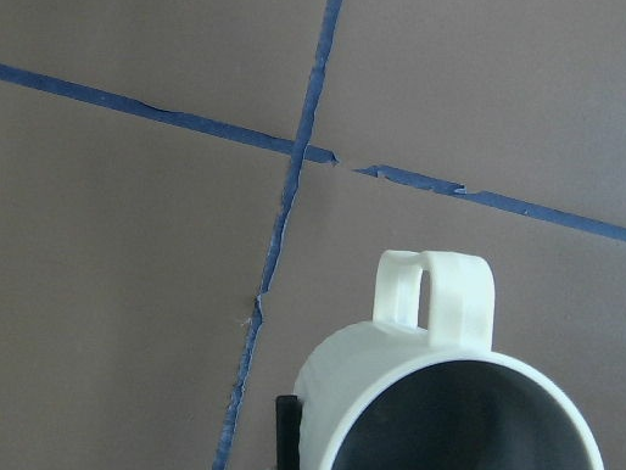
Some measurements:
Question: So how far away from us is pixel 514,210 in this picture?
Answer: 42 cm from the camera.

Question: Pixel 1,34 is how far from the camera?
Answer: The depth is 35 cm.

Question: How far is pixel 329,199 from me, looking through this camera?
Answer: Roughly 40 cm from the viewpoint.

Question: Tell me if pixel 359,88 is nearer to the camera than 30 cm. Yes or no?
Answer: No.

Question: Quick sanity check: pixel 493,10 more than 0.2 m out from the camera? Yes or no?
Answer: Yes.

